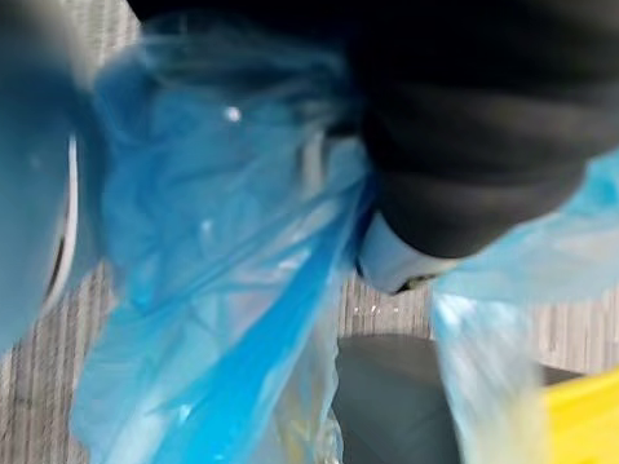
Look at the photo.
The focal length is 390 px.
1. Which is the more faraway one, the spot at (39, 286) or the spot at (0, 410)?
the spot at (0, 410)
